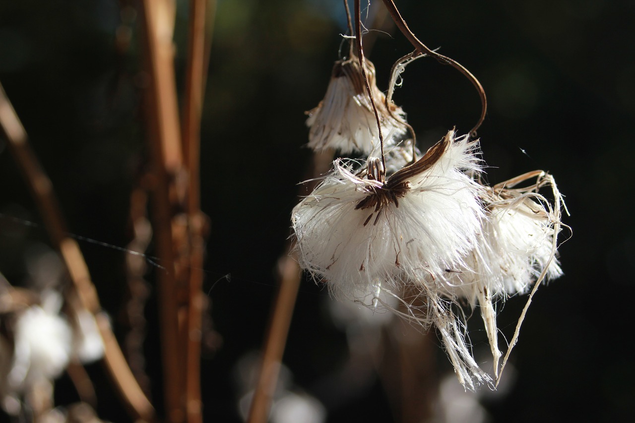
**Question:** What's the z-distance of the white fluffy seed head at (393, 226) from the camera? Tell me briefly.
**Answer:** Approximately 8.5 cm.

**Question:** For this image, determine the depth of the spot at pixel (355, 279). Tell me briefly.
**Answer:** Roughly 8.7 cm from the viewpoint.

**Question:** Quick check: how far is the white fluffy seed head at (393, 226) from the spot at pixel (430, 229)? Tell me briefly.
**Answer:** Roughly 0.5 cm in a straight line.

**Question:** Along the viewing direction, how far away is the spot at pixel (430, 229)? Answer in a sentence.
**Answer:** It's 8.5 cm away.

